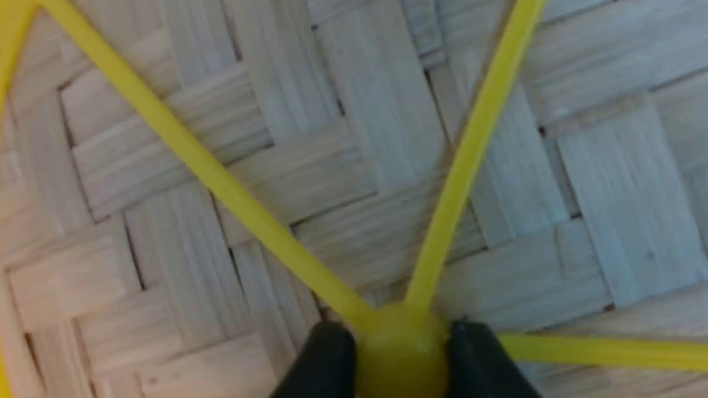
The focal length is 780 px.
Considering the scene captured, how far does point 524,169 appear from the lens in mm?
143

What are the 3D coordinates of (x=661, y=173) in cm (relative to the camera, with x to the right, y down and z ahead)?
(5.4, -0.4, 13.5)

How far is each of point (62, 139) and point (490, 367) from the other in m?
0.109

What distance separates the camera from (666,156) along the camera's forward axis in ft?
0.442

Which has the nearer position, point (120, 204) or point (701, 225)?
point (701, 225)

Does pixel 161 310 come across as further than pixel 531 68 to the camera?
Yes

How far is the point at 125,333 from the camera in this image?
0.164 meters

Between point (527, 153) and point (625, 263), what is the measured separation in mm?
26

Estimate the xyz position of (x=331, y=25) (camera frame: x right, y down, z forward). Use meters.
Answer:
(-0.004, -0.034, 0.151)

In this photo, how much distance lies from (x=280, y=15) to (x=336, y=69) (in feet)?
0.051

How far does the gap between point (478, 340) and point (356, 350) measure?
0.056ft

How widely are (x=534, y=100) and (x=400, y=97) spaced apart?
2.6 cm

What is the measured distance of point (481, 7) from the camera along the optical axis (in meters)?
0.148

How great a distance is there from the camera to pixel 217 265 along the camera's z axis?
163 millimetres

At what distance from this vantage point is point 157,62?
0.162 m

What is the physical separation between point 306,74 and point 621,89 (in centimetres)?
5.9

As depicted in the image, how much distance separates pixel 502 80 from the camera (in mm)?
144

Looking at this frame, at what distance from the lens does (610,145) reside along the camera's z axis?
138mm

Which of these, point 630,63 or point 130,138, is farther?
point 130,138

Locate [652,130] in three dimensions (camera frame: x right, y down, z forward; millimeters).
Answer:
(53, -12, 136)

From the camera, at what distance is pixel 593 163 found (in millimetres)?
139
